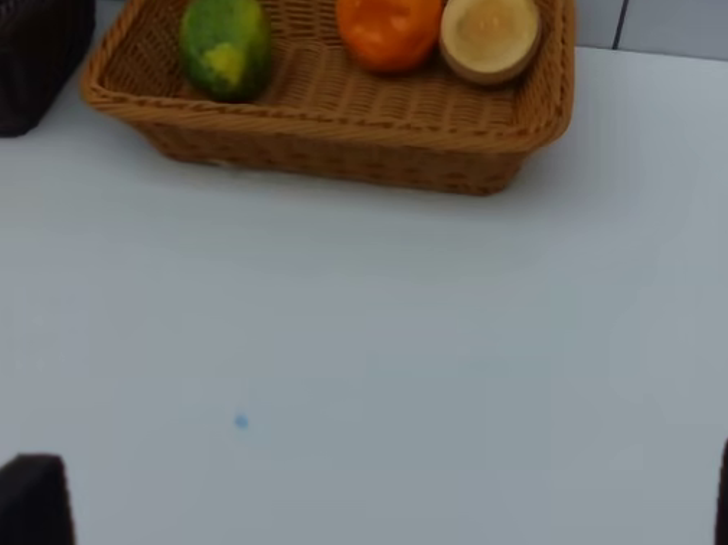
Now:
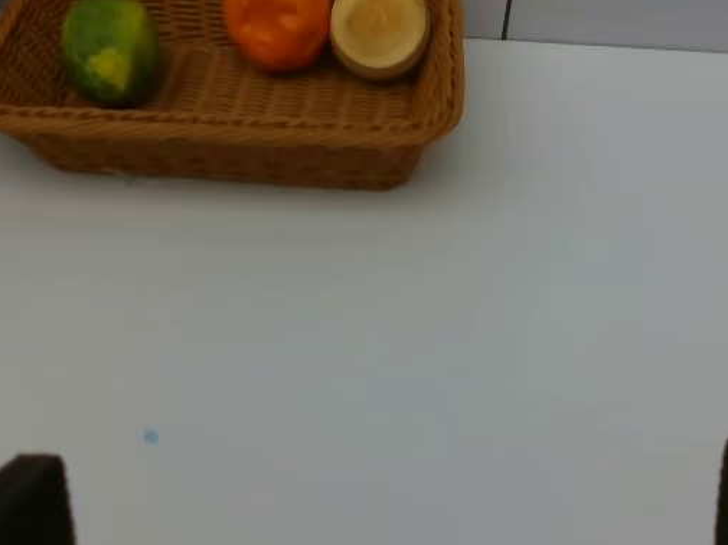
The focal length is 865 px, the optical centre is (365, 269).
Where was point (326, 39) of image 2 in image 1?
[435, 42]
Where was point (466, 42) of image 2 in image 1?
[577, 50]
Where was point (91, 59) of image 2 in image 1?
[207, 53]
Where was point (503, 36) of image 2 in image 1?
[615, 46]
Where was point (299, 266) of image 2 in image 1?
[394, 266]
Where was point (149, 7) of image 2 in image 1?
[264, 5]
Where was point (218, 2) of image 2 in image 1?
[331, 2]
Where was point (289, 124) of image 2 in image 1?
[394, 125]
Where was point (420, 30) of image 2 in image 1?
[530, 37]
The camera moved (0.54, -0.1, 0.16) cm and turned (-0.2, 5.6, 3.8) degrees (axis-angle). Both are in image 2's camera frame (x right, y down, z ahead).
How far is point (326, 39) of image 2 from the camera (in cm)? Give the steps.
Match in image 1: (435, 42)
Lens distortion: small
Corrected for the turn = (435, 42) rotated by (0.2, -5.6, -3.8) degrees = (335, 38)
Shift in x = 335 - 326 = 9 px, too small to triangulate
Depth: about 59.7 cm
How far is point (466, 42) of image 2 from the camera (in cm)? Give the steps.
Match in image 1: (577, 50)
Lens distortion: small
Corrected for the turn = (577, 50) rotated by (0.2, -5.6, -3.8) degrees = (475, 40)
Shift in x = 475 - 466 = 9 px, too small to triangulate
Depth: about 64.7 cm
